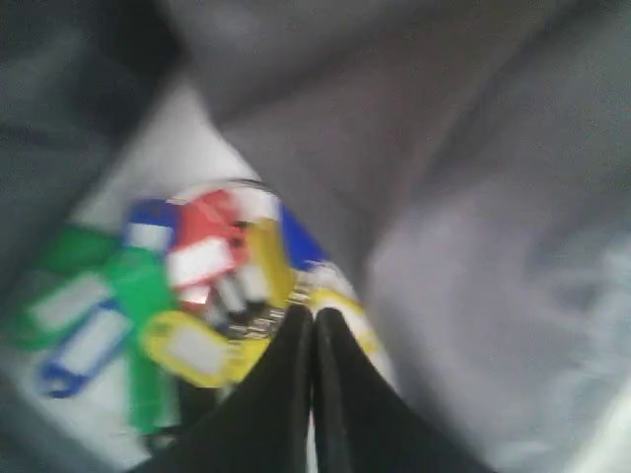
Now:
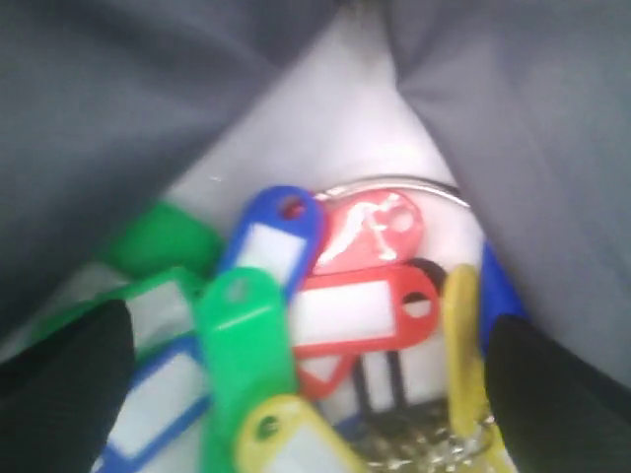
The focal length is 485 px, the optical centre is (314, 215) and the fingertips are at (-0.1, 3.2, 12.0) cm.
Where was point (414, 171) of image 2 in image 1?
[234, 175]
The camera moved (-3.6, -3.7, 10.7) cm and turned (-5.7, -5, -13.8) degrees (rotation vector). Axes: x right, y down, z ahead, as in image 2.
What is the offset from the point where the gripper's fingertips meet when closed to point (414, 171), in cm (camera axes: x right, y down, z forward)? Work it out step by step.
Match in image 1: (234, 175)
Lens distortion: small
Without the rotation = (234, 175) rotated by (5.7, 5, 13.8) degrees = (293, 114)
Disparity in x = 293 - 414 = -121 px
Pixels from centre = 293 - 314 = -21 px
Depth = (focal length · move right - pixels from centre · move ahead) / disparity = (485 · (-3.6) - (-21) · 10.7) / (-121) = (-1746 - (-224.7)) / (-121) = -1521.3 / (-121) = 12.6 cm
Right of the camera = (x - centre x) · depth / focal length = (414 - 314) · 12.6 / 485 = 2.6 cm
Down from the camera = (y - centre y) · depth / focal length = (171 - 215) · 12.6 / 485 = -1.1 cm
From the fingertips = (right, down, depth) - fingertips = (2.6, -1.1, 12.6) - (-0.1, 3.2, 12.0) = (2.7, -4.3, 0.6) cm
Between the fingers? no
